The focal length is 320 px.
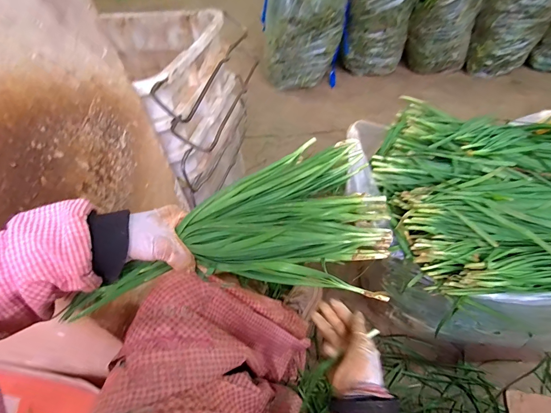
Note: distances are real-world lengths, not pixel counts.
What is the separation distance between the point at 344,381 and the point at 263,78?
1.538m

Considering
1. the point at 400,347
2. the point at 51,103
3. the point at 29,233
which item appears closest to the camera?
the point at 29,233

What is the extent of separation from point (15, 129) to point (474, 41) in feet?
5.659

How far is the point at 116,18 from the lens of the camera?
986 mm

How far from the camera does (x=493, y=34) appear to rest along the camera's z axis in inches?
54.69

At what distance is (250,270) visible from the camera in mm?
352

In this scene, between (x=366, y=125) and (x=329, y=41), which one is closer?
(x=366, y=125)

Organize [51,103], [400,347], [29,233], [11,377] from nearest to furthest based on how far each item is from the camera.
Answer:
[29,233] < [51,103] < [400,347] < [11,377]

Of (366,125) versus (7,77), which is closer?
(7,77)

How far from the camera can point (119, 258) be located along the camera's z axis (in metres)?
0.309

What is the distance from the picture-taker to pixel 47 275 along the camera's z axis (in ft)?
0.922

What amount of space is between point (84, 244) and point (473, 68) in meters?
1.757

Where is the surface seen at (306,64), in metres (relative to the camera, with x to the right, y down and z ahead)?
(0.153, -0.662, 1.561)

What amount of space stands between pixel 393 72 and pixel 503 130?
3.902 feet

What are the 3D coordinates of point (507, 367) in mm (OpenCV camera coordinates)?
(557, 387, 713)

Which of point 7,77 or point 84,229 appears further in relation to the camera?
point 7,77

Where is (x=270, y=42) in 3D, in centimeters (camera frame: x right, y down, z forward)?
(-1.5, -75.6, 155.6)

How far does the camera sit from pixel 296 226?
0.315m

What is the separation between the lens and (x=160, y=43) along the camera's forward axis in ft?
3.291

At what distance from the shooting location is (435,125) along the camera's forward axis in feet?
1.951

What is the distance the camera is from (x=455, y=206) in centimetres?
47.0

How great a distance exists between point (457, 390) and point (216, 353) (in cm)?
58.6

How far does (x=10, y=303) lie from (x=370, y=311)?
0.786m
